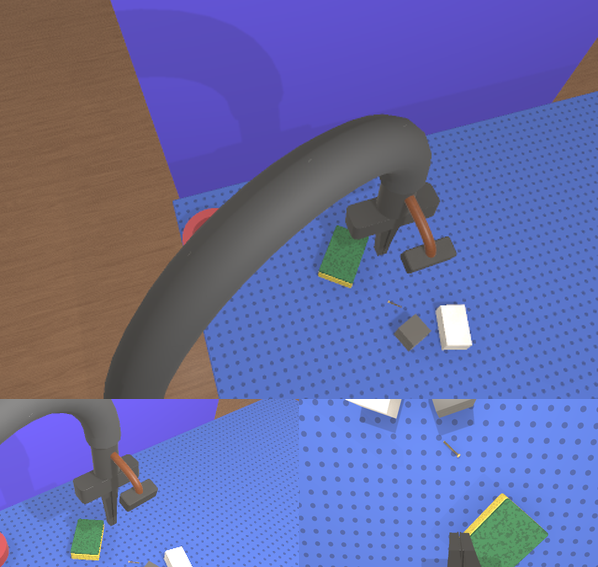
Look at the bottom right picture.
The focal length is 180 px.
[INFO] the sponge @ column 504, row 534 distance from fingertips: 6.9 cm
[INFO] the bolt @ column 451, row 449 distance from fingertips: 10.0 cm
